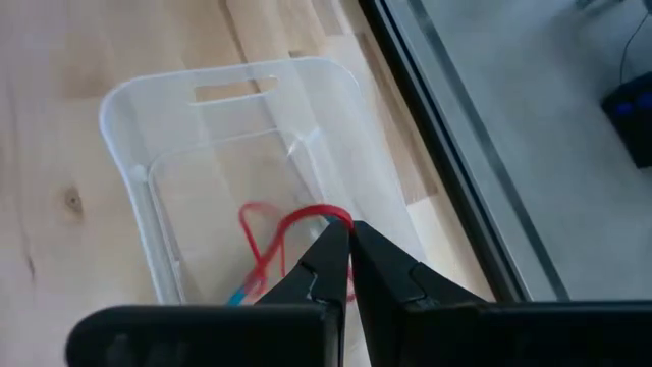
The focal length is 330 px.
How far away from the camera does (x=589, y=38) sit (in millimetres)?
2205

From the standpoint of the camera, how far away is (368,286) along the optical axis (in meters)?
0.082

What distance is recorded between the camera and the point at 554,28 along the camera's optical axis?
2099mm

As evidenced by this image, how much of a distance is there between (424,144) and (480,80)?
5.385 feet

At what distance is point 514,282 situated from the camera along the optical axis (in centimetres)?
28.7

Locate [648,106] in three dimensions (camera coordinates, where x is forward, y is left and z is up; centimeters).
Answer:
(182.3, -180.0, 41.4)

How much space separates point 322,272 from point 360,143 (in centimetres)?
22.8

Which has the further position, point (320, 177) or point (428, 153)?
point (428, 153)

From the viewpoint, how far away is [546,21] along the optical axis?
2.086 meters

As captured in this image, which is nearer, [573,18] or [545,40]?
[545,40]

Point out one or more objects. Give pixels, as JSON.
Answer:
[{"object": "red rubber band", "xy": [280, 233]}, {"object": "bin", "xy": [132, 121]}]

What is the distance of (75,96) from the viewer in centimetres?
21.9

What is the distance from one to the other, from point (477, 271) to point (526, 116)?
1.794m

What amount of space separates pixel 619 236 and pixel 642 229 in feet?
0.680

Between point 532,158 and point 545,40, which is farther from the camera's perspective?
point 545,40

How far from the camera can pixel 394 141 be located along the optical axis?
0.998 ft

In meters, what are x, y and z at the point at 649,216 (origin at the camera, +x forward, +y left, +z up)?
(1.889, -1.872, -0.203)

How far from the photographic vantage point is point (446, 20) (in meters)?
1.742
